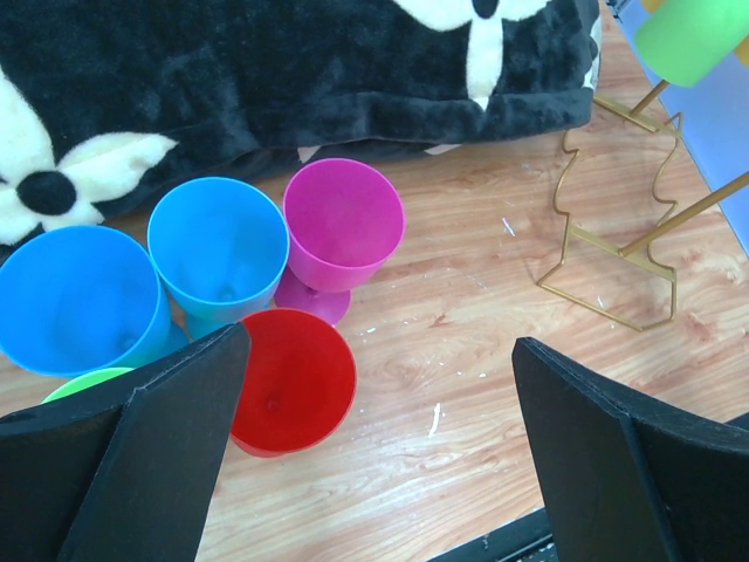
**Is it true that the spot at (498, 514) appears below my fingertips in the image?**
yes

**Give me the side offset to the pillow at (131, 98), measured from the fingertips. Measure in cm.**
left by 17 cm

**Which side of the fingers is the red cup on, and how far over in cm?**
left by 6 cm

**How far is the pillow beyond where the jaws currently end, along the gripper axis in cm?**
20 cm

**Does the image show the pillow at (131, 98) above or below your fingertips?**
above

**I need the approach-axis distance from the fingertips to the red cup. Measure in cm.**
8 cm

